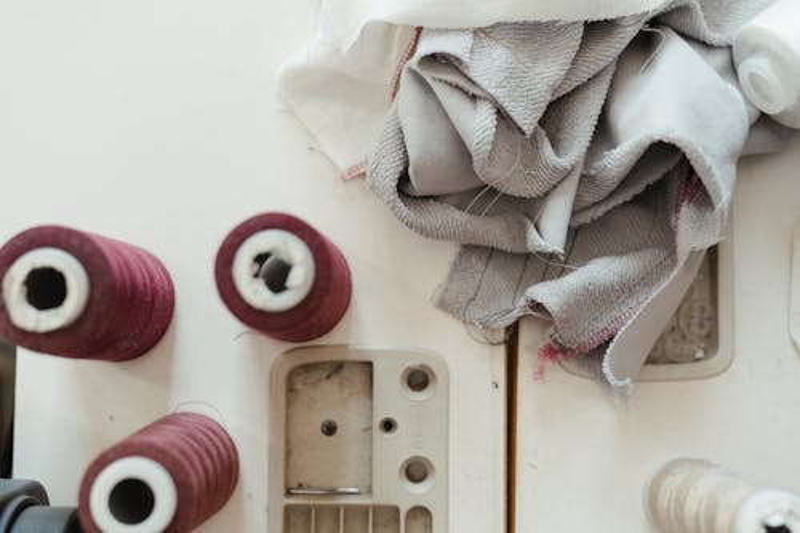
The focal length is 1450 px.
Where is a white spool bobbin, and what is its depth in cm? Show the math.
Location: (133, 496)
Endpoints: (90, 501), (176, 492)
Size in pixels = sqrt((176 - 90)^2 + (501 - 492)^2) = 86 px
Real size: about 5.7 cm
Depth = focal length * real size / size in pixels = 1450 * 5.7 / 86 = 96.1 cm
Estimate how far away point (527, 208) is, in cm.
106.8
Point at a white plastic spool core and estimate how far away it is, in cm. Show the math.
Location: (272, 271)
Endpoints: (266, 309), (280, 229)
Size in pixels = sqrt((280 - 266)^2 + (309 - 229)^2) = 81 px
Real size: about 5.4 cm
Depth = focal length * real size / size in pixels = 1450 * 5.4 / 81 = 96.7 cm
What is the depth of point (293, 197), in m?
1.099
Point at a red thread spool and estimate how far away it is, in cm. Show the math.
Location: (284, 277)
Endpoints: (224, 240), (341, 316)
Size in pixels = sqrt((341 - 224)^2 + (316 - 240)^2) = 140 px
Real size: about 9.3 cm
Depth = focal length * real size / size in pixels = 1450 * 9.3 / 140 = 96.3 cm
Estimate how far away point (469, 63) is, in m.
1.010
